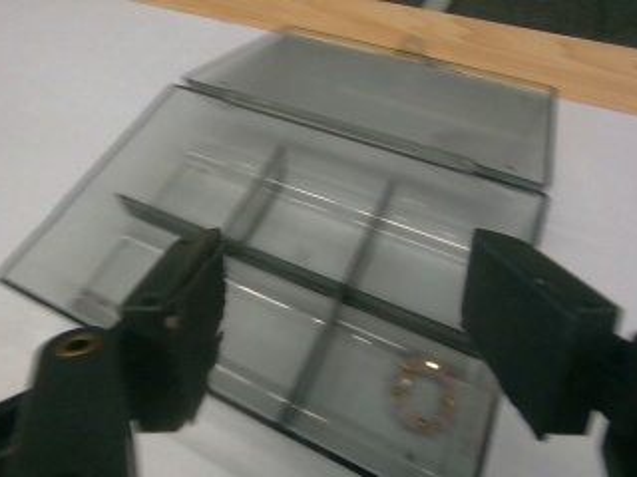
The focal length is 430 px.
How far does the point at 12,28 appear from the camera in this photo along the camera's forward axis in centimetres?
32.8

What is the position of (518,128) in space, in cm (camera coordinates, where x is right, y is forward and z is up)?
(10.8, 23.6, 6.0)

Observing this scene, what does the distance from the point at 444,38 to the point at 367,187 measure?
187mm

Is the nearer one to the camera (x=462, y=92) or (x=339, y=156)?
(x=339, y=156)

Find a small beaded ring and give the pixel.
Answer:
(423, 394)

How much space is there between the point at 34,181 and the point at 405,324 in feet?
0.729

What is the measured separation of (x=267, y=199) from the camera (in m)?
0.221

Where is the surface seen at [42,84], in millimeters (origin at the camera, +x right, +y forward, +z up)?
(-192, 291, 107)

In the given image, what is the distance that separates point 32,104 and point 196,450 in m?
0.252

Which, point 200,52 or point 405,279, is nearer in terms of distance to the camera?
point 405,279

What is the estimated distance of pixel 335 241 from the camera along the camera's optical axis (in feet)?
0.698

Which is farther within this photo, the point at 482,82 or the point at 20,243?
the point at 482,82

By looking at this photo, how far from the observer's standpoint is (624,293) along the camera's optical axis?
198 mm

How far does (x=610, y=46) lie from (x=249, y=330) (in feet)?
1.080

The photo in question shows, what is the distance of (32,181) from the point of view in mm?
245

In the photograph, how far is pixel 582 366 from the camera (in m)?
0.069

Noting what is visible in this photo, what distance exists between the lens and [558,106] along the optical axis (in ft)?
0.865

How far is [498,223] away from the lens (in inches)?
8.05
